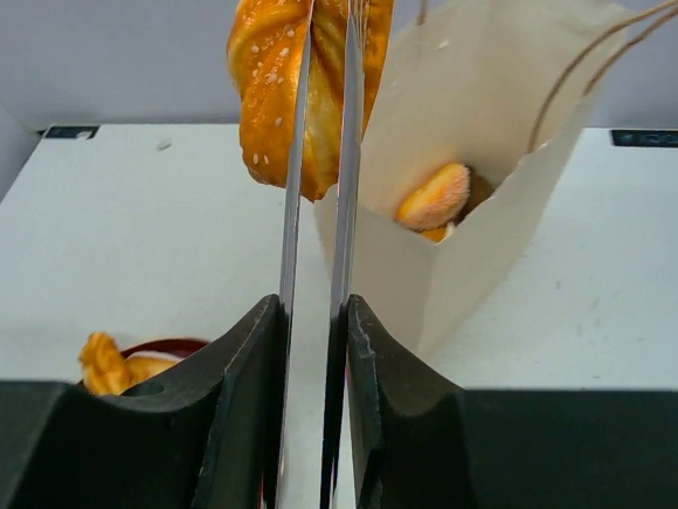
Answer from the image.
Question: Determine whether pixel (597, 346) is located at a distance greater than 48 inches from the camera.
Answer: no

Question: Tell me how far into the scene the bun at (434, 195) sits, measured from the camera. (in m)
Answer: 0.550 meters

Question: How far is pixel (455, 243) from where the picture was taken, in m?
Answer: 0.296 meters

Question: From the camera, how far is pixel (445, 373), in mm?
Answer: 531 millimeters

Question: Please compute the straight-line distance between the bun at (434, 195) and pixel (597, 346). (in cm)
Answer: 25.4 centimeters

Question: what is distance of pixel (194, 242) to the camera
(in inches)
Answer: 26.7 inches

